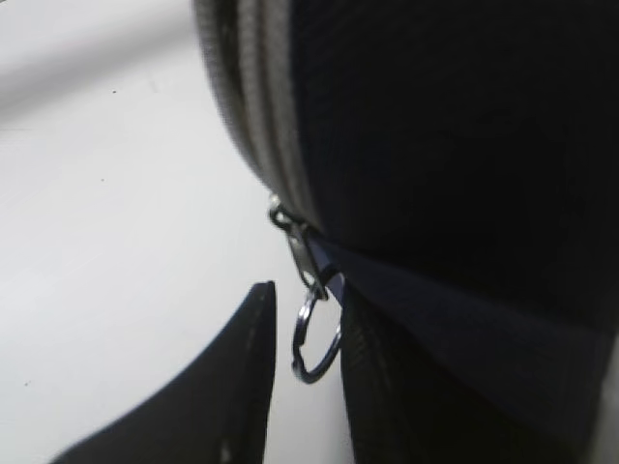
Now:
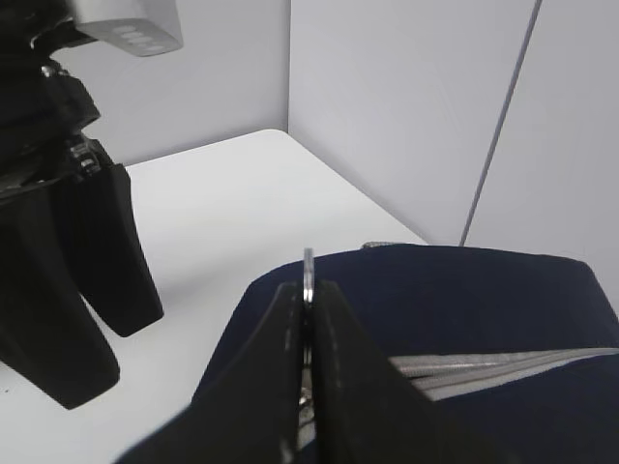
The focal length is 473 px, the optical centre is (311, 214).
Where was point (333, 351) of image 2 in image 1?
on the gripper
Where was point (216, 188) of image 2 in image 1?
out of view
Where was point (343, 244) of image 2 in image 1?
out of view
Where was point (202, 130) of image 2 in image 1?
out of view
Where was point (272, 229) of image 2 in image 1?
out of view
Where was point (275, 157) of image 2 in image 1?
out of view
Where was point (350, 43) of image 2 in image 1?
out of view
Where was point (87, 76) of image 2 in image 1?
out of view
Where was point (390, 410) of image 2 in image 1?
on the gripper
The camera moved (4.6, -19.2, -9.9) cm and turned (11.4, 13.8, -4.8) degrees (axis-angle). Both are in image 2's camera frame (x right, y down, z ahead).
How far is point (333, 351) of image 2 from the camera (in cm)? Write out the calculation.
Same point in image 1: it moves with the camera, so can't triangulate
Estimated depth ≈ 8.5 cm
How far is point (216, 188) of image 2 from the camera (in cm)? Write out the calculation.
Same point in image 1: out of view, so can't triangulate
Estimated depth ≈ 67.6 cm
